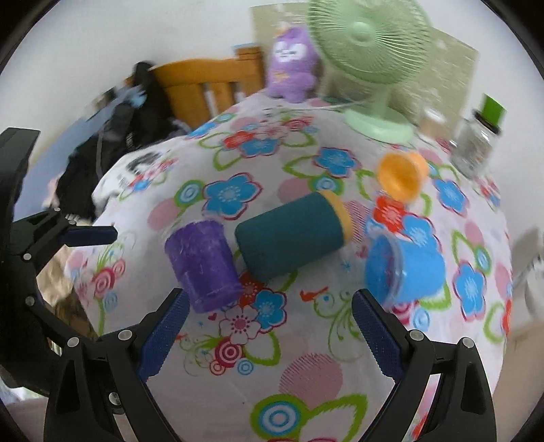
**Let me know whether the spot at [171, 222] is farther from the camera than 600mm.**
no

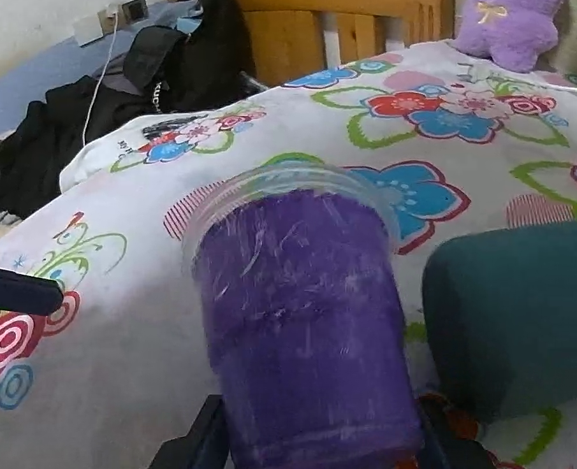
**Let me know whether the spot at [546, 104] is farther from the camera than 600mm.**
no

